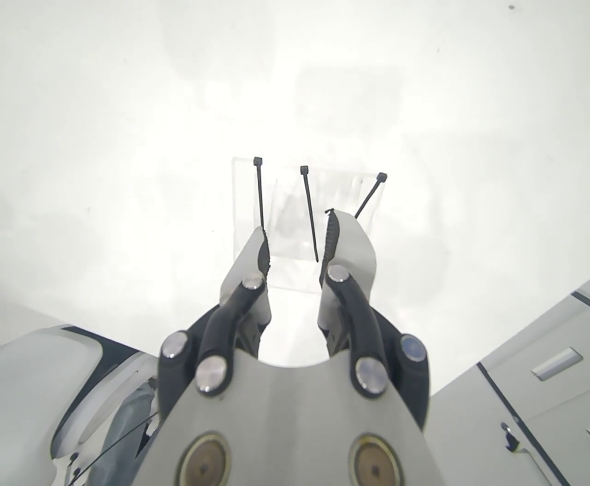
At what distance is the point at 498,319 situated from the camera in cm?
19.5

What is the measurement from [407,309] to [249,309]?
18.6 centimetres

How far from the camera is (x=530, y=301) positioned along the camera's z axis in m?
0.184

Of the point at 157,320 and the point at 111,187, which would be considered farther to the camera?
the point at 157,320

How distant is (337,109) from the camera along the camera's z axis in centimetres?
14.1

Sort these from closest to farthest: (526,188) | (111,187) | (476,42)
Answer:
(476,42) < (526,188) < (111,187)

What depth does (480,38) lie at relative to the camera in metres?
0.119

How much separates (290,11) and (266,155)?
0.271 feet

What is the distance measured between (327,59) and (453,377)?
13.09 inches

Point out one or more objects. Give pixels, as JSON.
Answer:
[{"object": "clear plate", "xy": [246, 183]}]

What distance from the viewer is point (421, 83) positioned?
131 millimetres

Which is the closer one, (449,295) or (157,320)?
(449,295)

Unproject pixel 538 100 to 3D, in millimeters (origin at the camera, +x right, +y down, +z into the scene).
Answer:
(149, -82, 128)

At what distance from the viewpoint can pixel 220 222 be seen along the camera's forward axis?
18.1 cm

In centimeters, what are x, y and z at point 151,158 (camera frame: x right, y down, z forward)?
(-11.8, -5.9, 16.5)

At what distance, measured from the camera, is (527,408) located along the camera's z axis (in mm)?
646

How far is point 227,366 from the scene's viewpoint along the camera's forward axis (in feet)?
0.205

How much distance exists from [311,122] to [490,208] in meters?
0.150
